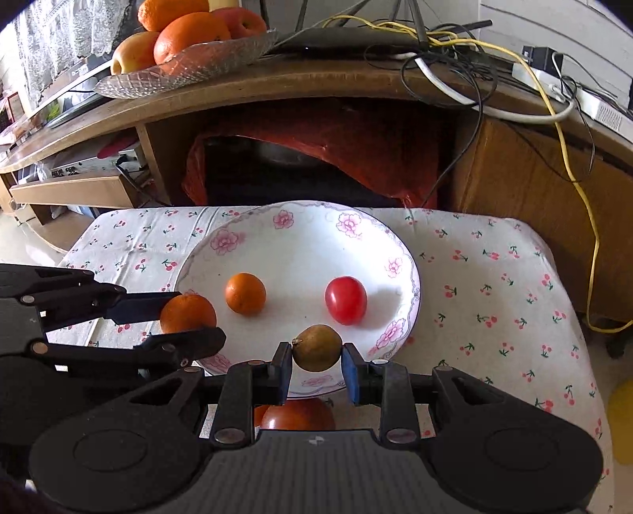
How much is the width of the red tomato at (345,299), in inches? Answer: 1.1 in
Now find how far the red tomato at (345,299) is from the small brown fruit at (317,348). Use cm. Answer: 6.8 cm
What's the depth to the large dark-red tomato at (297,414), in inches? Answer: 5.6 in
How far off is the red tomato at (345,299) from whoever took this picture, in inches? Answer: 7.7 in
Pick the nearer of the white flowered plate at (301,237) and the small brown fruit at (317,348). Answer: The small brown fruit
